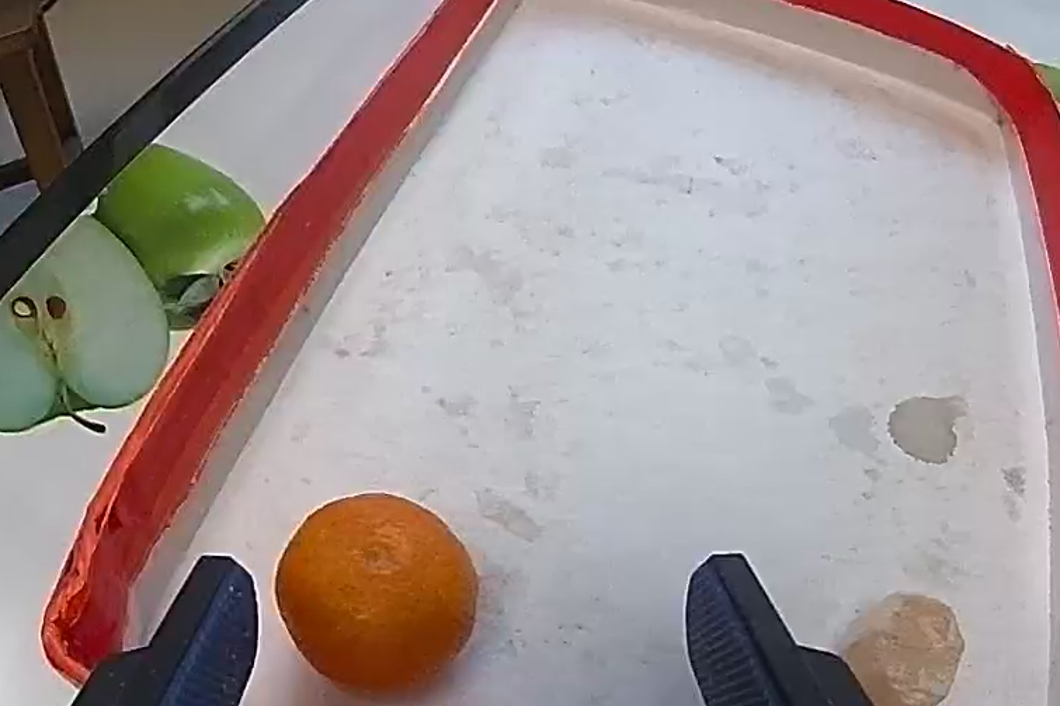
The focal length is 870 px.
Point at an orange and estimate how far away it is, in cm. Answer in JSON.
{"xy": [375, 583], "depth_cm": 13.8}
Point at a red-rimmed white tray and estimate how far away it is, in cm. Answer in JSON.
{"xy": [688, 247], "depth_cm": 22.9}
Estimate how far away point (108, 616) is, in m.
0.14
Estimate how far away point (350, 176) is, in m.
0.21
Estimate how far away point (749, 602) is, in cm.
10.2
